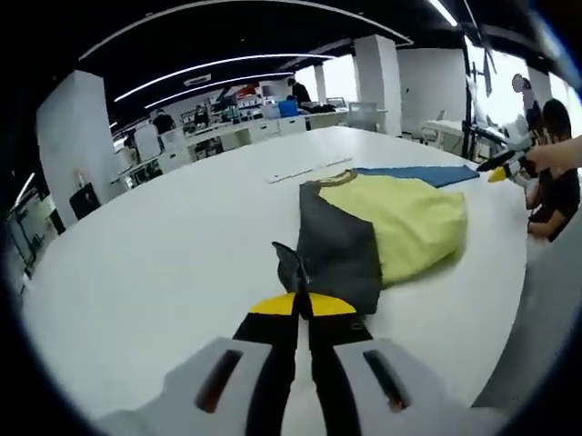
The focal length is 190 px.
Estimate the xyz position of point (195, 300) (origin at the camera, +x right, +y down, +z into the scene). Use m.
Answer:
(-0.140, 0.116, 0.209)

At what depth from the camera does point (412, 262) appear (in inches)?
8.18

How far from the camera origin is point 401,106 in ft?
13.04

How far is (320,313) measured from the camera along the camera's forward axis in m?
0.09

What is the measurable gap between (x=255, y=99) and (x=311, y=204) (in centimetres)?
633.5

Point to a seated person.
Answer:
(555, 182)

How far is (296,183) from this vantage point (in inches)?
18.70

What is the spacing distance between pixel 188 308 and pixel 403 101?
18.191ft

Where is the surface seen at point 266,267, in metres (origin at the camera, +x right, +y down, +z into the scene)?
(-0.045, 0.074, 0.253)

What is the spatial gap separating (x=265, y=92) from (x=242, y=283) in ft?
20.85

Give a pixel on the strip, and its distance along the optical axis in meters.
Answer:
[305, 171], 0.536 meters

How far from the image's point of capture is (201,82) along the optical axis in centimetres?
453.2

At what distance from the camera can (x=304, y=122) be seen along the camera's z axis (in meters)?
2.43

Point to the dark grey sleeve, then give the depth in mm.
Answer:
(338,250), 244 mm

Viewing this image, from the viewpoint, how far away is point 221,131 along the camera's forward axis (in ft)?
7.70

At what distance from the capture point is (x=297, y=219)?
0.34m

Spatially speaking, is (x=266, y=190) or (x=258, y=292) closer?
(x=258, y=292)

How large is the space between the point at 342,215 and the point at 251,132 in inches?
86.96

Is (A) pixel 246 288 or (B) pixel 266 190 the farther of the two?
(B) pixel 266 190

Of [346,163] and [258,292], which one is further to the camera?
[346,163]
